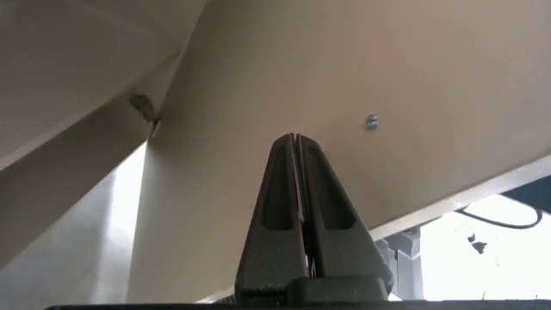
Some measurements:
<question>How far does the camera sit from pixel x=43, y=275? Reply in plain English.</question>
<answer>The camera is 55.0 cm from pixel x=43, y=275.</answer>
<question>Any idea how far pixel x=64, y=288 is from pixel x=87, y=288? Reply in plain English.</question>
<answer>Looks like 4.1 cm.</answer>
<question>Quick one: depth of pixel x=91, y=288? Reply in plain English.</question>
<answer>I'd estimate 59.1 cm.</answer>
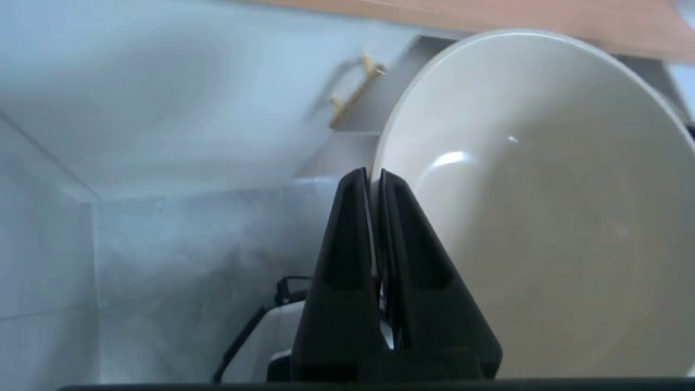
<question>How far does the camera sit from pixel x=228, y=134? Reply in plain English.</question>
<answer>The camera is 49.4 cm from pixel x=228, y=134.</answer>
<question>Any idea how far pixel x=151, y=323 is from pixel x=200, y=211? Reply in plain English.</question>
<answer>Looks like 28.5 cm.</answer>
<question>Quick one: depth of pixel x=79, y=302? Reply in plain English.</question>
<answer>I'd estimate 69.9 cm.</answer>
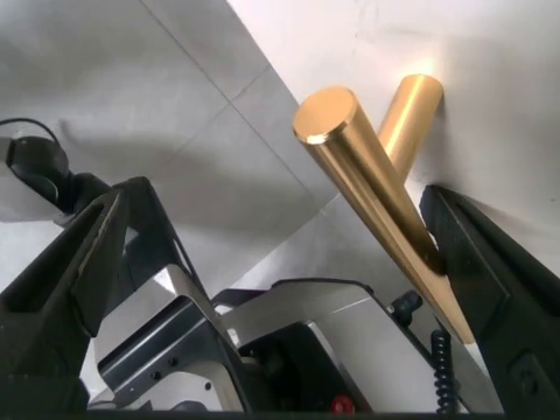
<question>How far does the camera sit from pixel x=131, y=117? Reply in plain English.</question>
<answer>The camera is 61.8 cm from pixel x=131, y=117.</answer>
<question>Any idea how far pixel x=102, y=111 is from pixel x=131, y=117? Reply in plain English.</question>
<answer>Looks like 4.7 cm.</answer>
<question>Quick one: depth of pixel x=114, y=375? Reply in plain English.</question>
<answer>I'd estimate 42.5 cm.</answer>
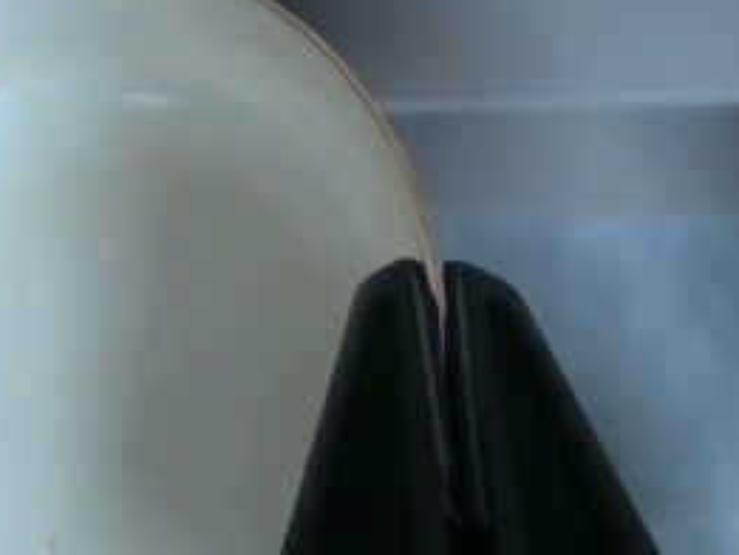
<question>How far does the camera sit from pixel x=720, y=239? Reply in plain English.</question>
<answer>The camera is 89.4 cm from pixel x=720, y=239.</answer>
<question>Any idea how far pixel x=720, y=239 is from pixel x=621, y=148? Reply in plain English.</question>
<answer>Looks like 15.5 cm.</answer>
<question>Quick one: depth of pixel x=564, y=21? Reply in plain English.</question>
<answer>I'd estimate 54.5 cm.</answer>
